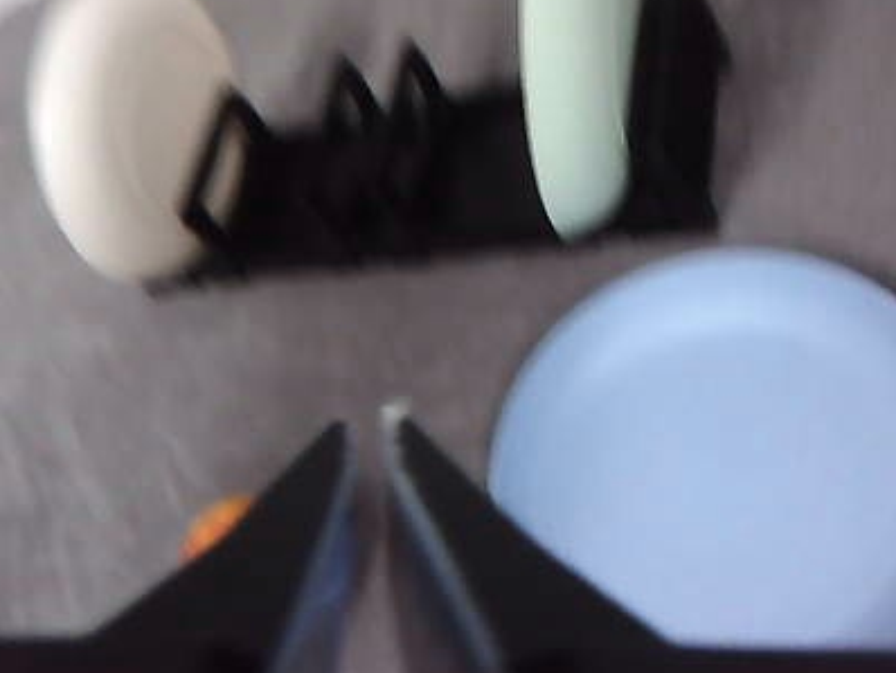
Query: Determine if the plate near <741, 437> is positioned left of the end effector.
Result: no
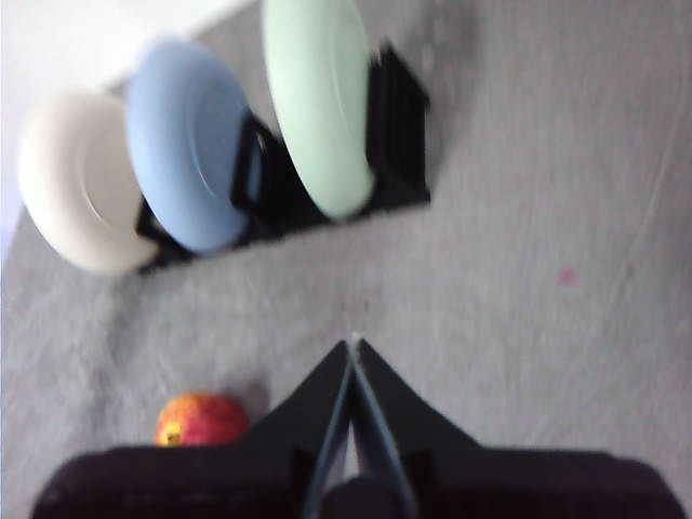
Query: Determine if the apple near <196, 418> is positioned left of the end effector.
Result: yes
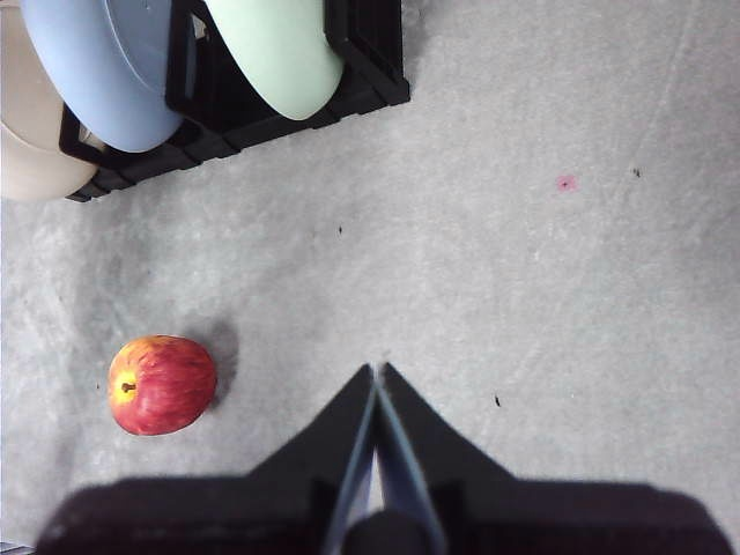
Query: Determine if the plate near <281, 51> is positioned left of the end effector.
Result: yes
